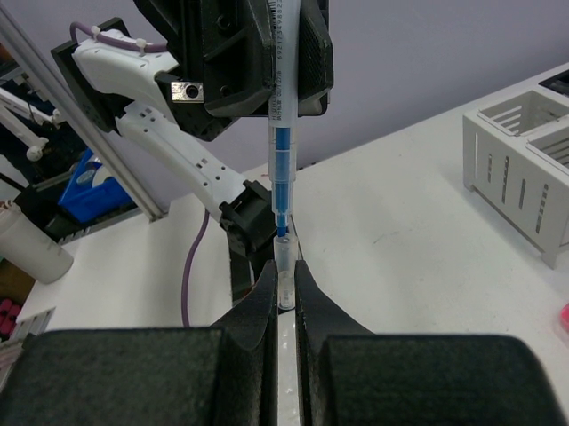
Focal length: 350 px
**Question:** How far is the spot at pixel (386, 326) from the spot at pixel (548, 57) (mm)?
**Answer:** 702

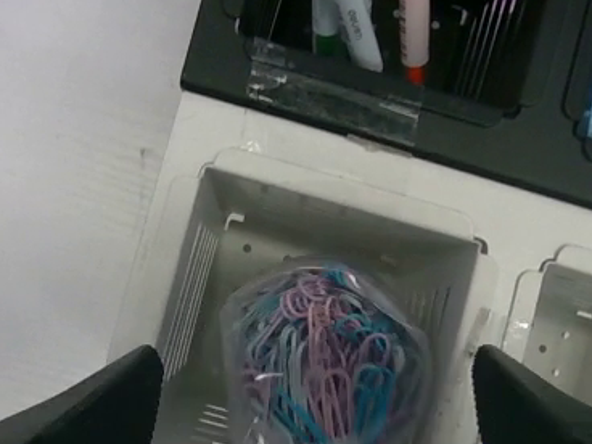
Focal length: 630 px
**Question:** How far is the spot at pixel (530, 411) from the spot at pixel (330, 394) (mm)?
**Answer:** 74

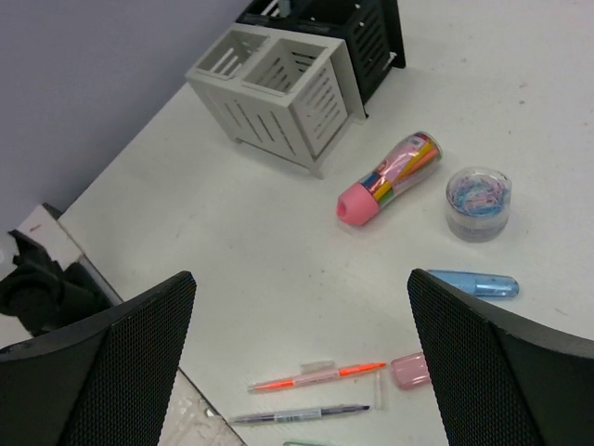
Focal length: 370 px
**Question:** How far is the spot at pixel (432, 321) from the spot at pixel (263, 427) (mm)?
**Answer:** 299

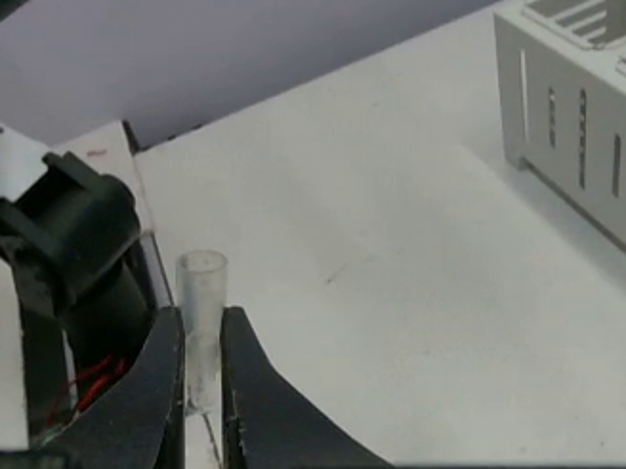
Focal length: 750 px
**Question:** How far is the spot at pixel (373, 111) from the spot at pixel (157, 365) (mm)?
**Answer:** 607

